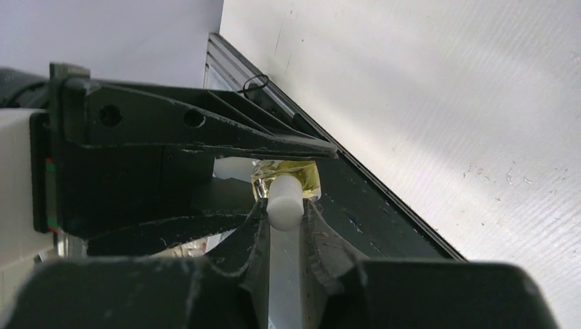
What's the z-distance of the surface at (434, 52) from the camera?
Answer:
Approximately 11.2 in.
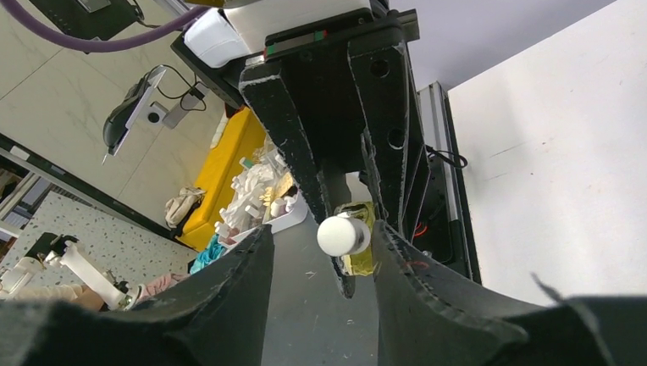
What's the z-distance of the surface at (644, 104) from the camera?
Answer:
Approximately 16.5 in.
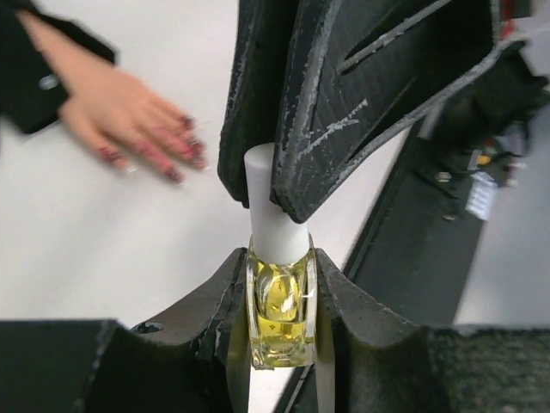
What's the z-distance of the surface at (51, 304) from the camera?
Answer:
Approximately 13.0 in.
